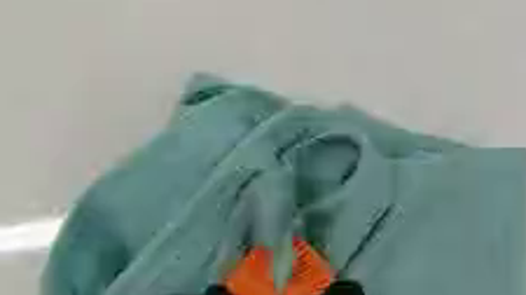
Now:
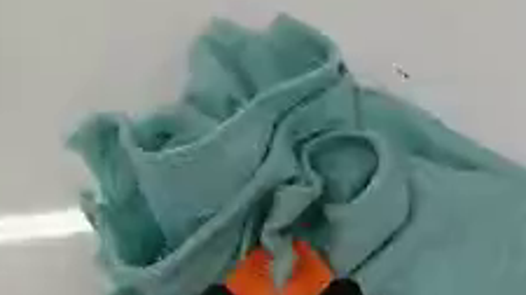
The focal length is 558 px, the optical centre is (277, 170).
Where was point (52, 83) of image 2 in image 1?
out of view
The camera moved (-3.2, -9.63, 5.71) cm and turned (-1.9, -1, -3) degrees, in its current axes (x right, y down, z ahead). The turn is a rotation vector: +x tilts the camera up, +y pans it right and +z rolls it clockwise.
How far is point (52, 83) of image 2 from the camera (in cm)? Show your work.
In image 1: out of view, so can't triangulate
Depth by eye ≈ 24.3 cm
